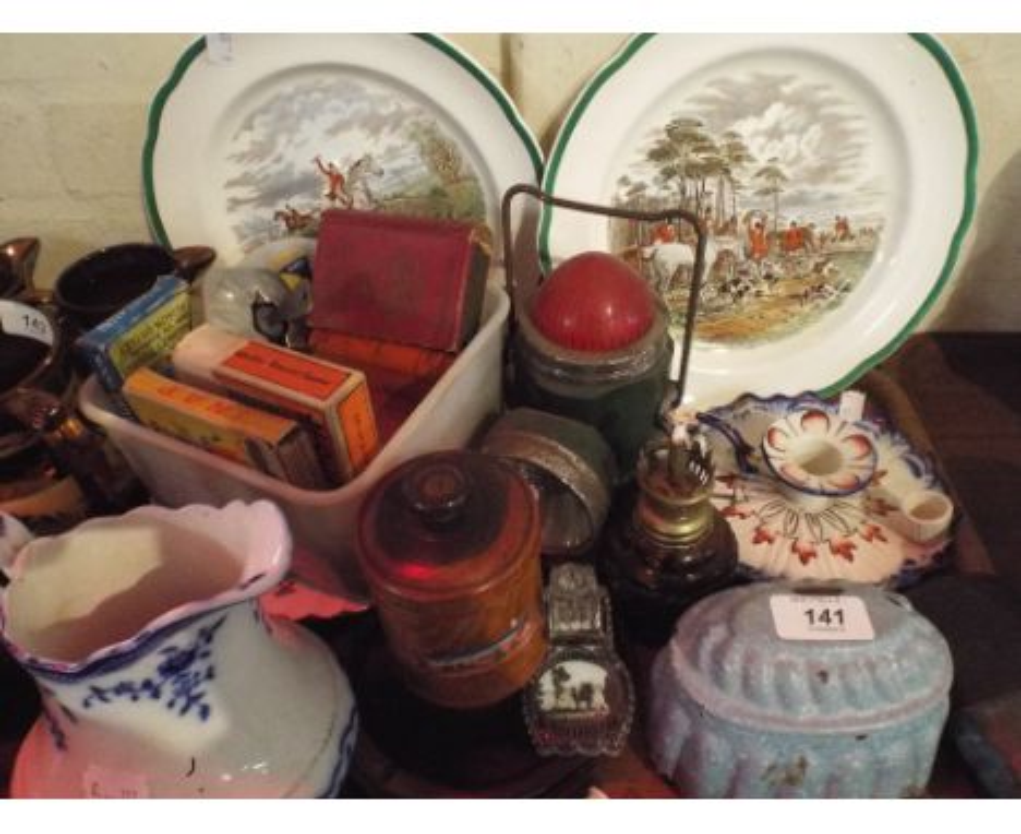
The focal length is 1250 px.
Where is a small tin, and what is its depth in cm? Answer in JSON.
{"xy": [799, 695], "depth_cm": 61.7}
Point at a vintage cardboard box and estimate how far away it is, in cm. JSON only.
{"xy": [289, 391], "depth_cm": 62.3}
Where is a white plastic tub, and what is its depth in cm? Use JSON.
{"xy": [341, 503], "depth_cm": 63.7}
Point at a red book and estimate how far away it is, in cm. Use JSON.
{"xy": [400, 278], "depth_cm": 70.2}
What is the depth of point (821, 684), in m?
0.618
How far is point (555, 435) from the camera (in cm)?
69.3
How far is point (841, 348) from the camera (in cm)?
84.6
